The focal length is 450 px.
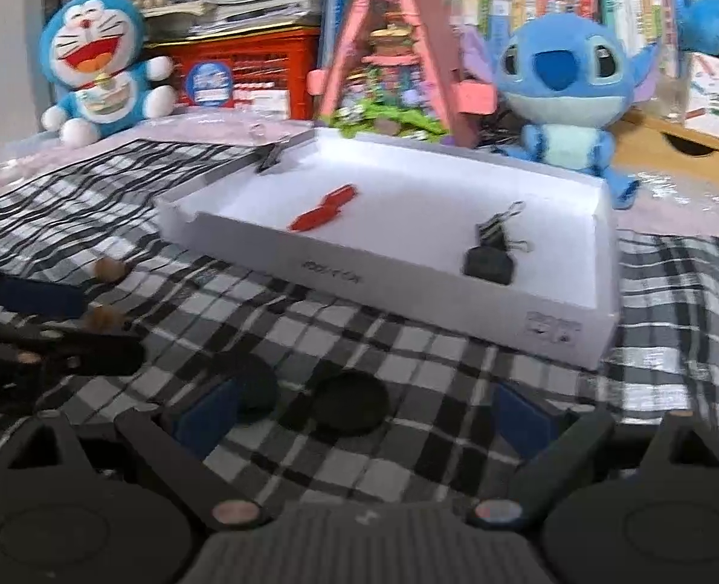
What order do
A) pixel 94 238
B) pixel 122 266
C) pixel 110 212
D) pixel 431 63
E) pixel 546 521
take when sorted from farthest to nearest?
pixel 431 63, pixel 110 212, pixel 94 238, pixel 122 266, pixel 546 521

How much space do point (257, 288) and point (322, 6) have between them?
468 millimetres

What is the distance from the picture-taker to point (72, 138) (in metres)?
0.553

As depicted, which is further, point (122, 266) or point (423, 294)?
point (122, 266)

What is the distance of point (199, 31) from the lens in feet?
1.890

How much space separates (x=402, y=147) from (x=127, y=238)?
0.886 feet

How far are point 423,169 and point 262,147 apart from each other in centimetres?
15.4

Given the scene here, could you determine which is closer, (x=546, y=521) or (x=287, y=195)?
(x=546, y=521)

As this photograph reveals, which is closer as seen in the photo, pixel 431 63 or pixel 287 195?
pixel 287 195

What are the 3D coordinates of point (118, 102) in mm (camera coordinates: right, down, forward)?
(-379, -292, 586)

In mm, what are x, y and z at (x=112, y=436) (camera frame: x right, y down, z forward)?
(-50, 30, 79)

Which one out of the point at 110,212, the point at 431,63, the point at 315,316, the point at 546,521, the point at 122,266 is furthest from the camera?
the point at 431,63

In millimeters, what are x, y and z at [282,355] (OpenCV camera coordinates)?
(-38, 31, 220)

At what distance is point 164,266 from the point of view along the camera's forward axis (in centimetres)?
28.6

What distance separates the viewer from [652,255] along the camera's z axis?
29.9 cm

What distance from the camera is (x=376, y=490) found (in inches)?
6.17

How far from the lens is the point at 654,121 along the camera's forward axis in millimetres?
419

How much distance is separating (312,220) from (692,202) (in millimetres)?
424

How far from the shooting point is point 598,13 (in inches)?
16.34

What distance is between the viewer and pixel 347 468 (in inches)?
6.56

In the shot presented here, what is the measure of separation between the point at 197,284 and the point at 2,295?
0.403ft

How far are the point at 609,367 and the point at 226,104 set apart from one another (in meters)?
0.652

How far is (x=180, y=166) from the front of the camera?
1.476 feet
